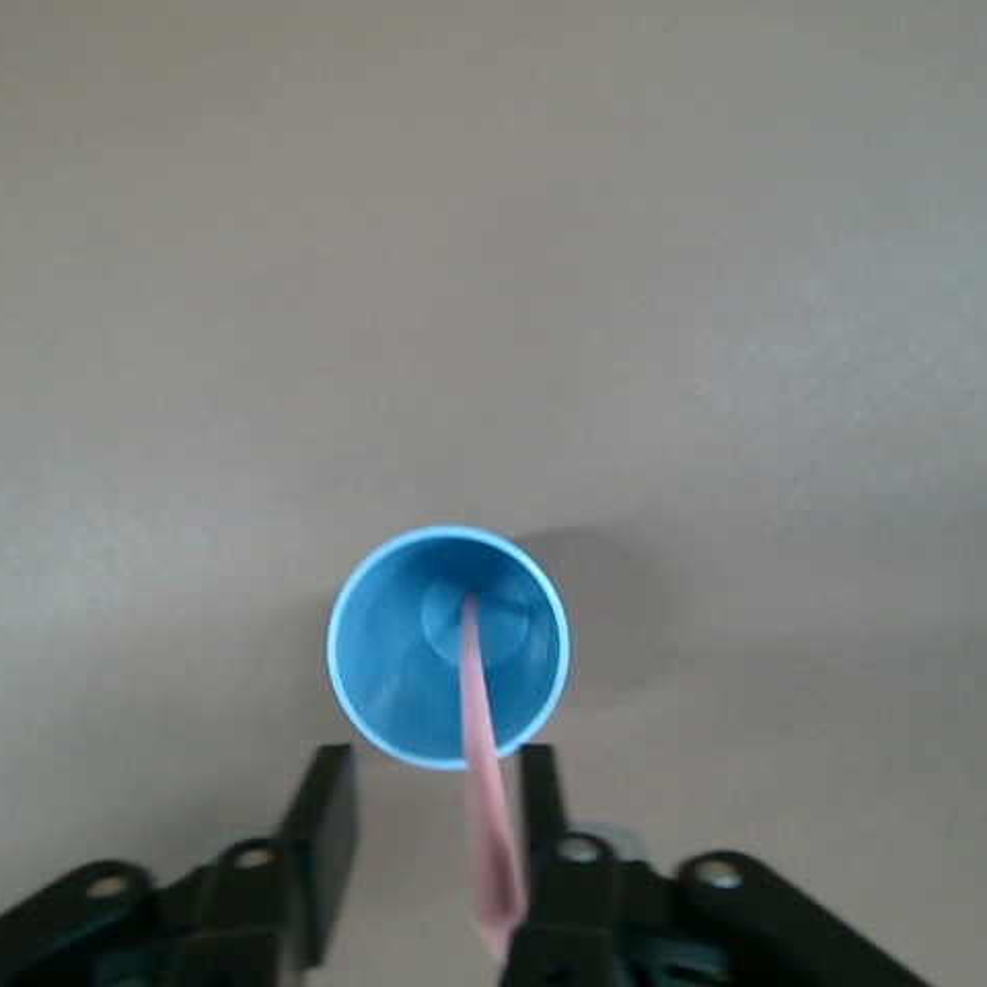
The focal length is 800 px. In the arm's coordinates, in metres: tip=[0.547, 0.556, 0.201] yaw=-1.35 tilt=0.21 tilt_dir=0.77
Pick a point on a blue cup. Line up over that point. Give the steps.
Blue cup: at (391, 646)
Going straight down, the gripper lands at: (473, 717)
Gap right in the image ≈ -0.044 m
Gap up in the image ≈ 0.010 m
Image right, in the arm's axes = (cos(yaw), sin(yaw)) = (cos(-1.35), sin(-1.35)) = (0.219, -0.976)
Image up, in the arm's axes = (-sin(yaw), cos(yaw)) = (0.976, 0.219)
Move = gap right × image right + gap up × image up = -0.044 × (0.219, -0.976) + 0.010 × (0.976, 0.219) = (0.000, 0.045) m
Target = tip + move = (0.547, 0.556) + (0.000, 0.045) = (0.547, 0.601) m
Length of the move = √(0.000² + 0.045²) = 0.045 m
Lined up before the move (within 0.02 m)? 0.045 ≥ 0.02, so no
